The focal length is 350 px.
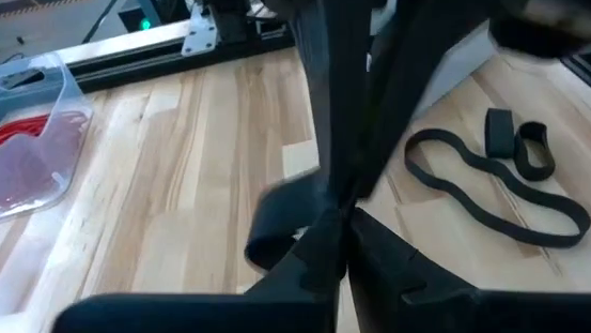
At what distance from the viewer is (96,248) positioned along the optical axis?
0.32 meters

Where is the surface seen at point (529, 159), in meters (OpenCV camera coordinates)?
(0.198, -0.006, 0.280)

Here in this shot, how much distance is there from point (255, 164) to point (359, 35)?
0.27m

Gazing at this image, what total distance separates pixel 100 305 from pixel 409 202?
27.2 cm

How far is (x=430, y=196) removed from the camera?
28.1cm

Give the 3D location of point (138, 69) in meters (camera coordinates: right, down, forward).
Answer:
(-0.226, -0.141, 0.510)

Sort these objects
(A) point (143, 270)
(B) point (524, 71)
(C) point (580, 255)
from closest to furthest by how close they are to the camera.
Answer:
(C) point (580, 255) < (A) point (143, 270) < (B) point (524, 71)

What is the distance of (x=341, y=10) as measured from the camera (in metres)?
0.09

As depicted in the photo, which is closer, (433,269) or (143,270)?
(433,269)

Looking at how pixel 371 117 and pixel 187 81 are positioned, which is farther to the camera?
pixel 187 81

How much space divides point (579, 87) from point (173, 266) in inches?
16.47

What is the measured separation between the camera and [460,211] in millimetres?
266

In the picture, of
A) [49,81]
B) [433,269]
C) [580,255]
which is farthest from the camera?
[49,81]

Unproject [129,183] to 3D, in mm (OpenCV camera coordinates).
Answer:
(-173, 18, 371)

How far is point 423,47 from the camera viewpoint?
0.10 metres

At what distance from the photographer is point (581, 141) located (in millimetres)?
284

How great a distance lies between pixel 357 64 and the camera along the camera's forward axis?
0.09 metres

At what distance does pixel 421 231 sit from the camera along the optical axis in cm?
26.1

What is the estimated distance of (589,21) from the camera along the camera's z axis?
11.4 centimetres

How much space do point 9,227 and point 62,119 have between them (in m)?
0.12

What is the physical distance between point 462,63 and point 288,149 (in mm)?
211

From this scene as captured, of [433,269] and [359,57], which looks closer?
[433,269]

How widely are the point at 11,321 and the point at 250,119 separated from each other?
0.28 meters
